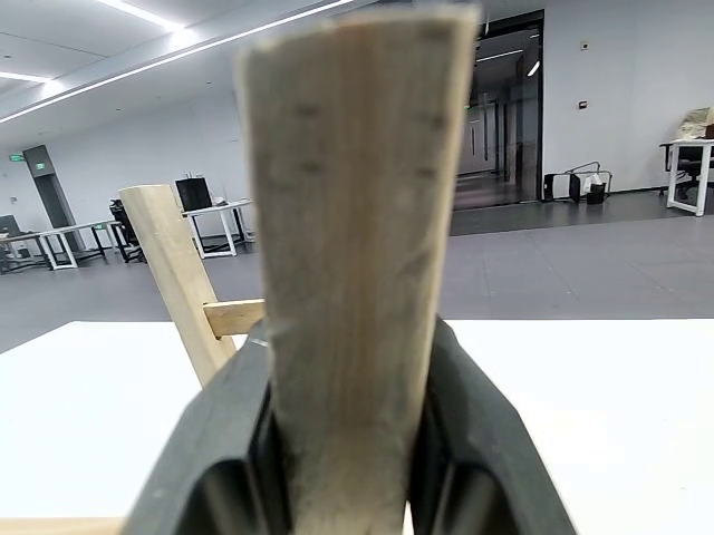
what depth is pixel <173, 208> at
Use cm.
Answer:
17.9cm
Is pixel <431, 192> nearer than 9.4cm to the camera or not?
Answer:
yes
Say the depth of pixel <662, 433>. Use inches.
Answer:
9.8in
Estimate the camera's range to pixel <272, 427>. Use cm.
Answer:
5.7cm
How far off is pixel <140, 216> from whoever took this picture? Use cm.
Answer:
16.9cm
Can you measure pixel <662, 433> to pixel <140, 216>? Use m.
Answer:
0.372m
